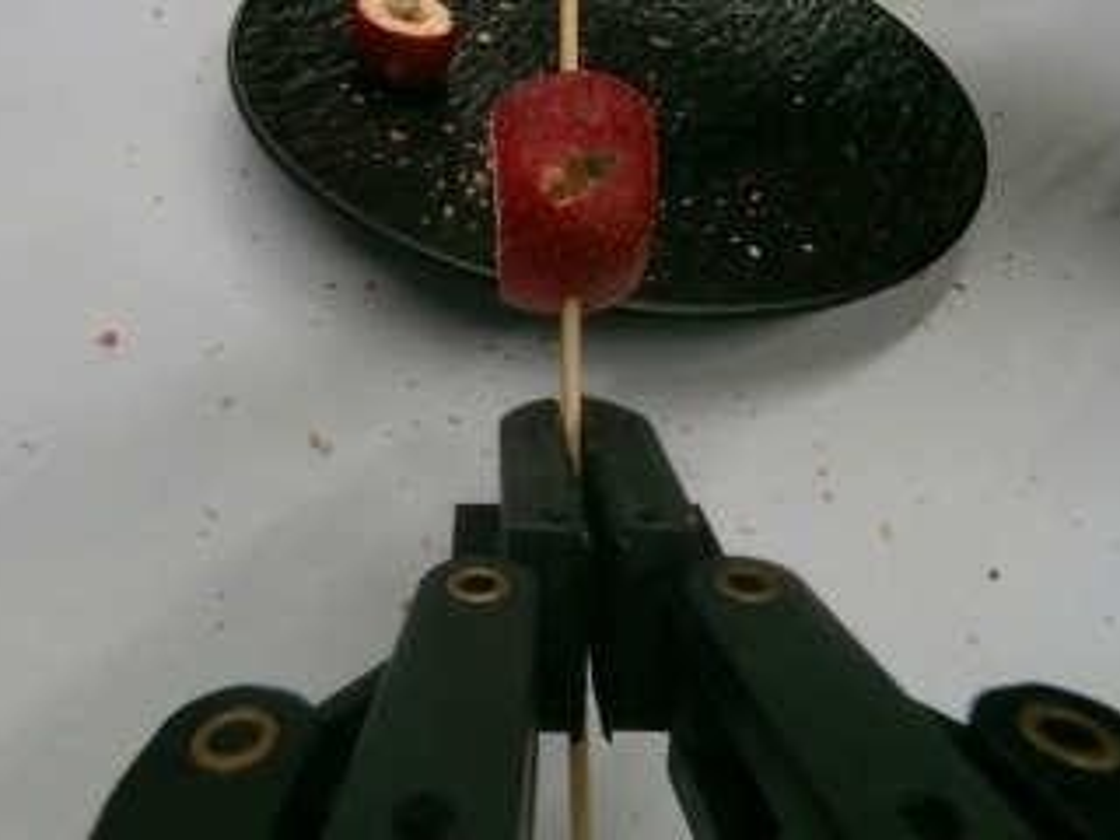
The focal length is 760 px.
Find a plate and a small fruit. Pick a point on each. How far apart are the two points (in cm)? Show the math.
Plate: pixel (820, 138), depth ≈ 21.9 cm
Small fruit: pixel (393, 57), depth ≈ 20.2 cm
Gap in the image plane ≈ 12.2 cm
Depth gap = 21.9 - 20.2 = 1.7 cm
Distance = sqrt(gap in the image plane^2 + depth gap^2) = sqrt(12.2^2 + 1.7^2) = 12.3 cm
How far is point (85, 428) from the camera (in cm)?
15.1
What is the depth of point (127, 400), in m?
0.156
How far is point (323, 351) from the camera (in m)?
0.168
